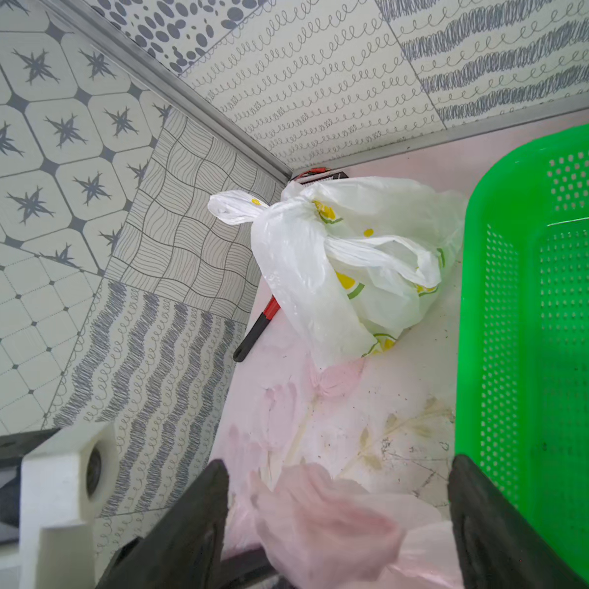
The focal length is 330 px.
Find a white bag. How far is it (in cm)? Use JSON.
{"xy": [356, 244], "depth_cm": 30.5}
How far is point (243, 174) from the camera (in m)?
0.716
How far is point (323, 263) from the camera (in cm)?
32.7
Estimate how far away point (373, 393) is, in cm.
44.5
